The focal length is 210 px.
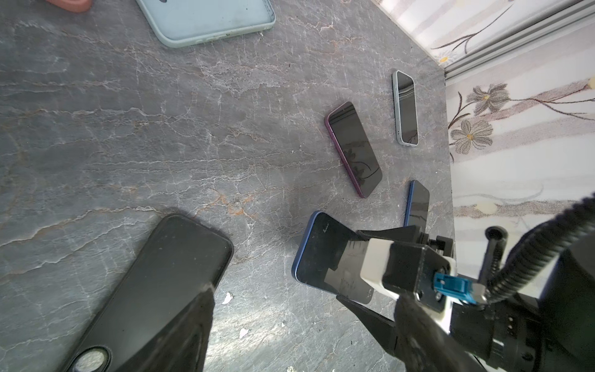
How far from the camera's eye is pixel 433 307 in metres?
0.13

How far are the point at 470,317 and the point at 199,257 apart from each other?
0.24 metres

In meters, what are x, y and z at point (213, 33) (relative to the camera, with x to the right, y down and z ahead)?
(-0.102, -0.157, 0.231)

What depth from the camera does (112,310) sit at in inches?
6.50

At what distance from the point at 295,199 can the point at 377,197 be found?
18.1 centimetres

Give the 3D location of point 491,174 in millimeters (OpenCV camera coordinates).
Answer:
(539, -22, 597)

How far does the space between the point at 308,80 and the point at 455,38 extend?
0.56 meters

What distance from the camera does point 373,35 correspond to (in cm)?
42.8

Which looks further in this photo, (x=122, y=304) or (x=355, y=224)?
(x=355, y=224)

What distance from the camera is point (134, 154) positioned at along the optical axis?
0.18 meters

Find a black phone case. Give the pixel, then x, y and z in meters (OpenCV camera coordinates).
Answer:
[160, 284], at (-0.129, 0.084, 0.185)

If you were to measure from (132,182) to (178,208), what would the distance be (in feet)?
0.14

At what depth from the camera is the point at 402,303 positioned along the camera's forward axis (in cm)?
8.8

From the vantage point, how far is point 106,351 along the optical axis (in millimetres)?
163

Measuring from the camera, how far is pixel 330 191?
0.32m

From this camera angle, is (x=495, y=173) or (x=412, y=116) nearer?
(x=412, y=116)

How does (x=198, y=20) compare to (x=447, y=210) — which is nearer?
(x=198, y=20)

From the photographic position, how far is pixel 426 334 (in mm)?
70
